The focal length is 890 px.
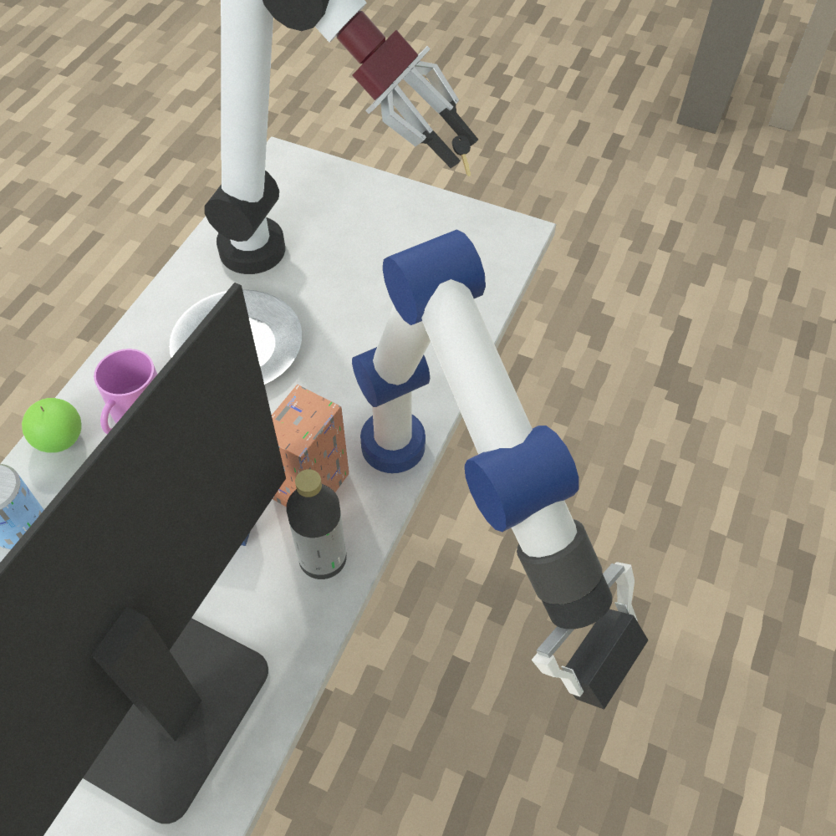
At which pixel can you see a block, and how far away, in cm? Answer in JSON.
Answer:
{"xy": [607, 656], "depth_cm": 86.6}

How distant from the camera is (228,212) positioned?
139.9cm

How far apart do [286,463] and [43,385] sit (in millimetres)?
1574

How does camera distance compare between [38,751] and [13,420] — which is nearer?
[38,751]

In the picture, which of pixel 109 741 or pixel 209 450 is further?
pixel 109 741

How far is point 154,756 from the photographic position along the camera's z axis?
1056 mm

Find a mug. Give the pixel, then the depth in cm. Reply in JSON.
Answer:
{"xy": [122, 379], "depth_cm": 134.4}

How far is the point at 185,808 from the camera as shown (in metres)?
1.025

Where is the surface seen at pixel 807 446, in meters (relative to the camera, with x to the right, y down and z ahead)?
(1.026, 0.076, 2.350)

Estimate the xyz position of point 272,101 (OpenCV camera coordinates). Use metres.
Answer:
(-0.513, -1.114, 3.146)

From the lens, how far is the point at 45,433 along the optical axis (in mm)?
1249

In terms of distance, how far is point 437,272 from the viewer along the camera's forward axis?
84.9 cm

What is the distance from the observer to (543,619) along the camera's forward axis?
2.080 meters

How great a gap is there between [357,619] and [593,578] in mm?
442

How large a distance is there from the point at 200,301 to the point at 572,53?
2.391 metres

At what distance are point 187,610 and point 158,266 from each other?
6.193 feet

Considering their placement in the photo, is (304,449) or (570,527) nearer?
(570,527)

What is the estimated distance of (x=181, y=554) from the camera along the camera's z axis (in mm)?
948

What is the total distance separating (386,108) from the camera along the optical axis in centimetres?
113.1
